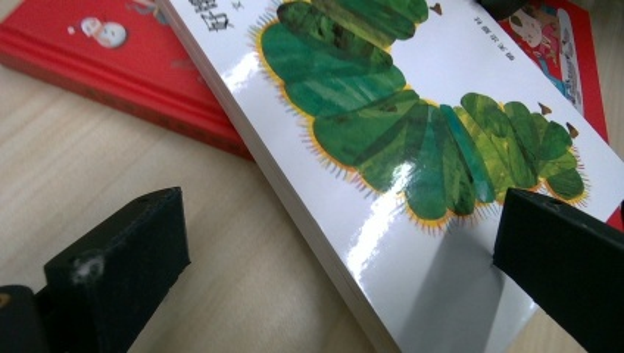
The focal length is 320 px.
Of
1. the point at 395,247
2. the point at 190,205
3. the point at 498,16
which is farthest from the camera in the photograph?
the point at 498,16

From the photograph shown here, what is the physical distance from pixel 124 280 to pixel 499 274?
9.1 cm

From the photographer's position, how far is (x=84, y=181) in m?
0.10

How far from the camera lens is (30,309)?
0.149 ft

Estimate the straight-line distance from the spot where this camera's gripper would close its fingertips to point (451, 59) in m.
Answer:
0.07

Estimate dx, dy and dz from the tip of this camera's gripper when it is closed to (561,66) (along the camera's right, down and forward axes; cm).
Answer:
(12.7, -6.7, 5.9)

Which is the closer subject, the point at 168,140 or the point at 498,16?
the point at 168,140

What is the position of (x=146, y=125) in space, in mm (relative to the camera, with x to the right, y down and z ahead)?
(-56, -17, 108)

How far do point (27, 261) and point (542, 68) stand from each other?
22.9 centimetres

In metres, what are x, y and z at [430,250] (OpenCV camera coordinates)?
(0.031, 0.019, 0.084)

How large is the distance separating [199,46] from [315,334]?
93 mm

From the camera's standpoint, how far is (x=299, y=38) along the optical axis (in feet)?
0.33

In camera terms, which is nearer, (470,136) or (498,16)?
(470,136)

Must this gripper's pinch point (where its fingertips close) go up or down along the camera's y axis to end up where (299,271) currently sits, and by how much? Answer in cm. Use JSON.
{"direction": "down", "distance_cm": 2.4}

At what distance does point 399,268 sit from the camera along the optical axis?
8.0 centimetres

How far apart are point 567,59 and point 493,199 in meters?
0.14

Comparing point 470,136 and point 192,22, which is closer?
point 192,22

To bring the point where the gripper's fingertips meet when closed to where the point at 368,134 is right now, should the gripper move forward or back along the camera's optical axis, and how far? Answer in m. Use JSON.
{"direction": "back", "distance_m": 0.021}

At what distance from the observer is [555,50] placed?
17.7 centimetres

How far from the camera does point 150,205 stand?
0.07 m

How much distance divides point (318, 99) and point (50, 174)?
83mm

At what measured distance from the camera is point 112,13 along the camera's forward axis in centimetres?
10.8

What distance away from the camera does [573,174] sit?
10.9 centimetres

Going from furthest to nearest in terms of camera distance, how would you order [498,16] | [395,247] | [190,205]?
[498,16], [190,205], [395,247]

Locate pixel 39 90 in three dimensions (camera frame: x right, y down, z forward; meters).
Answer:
(-0.088, -0.028, 0.102)

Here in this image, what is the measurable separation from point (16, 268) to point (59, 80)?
5.7 centimetres

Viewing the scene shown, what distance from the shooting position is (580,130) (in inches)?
4.84
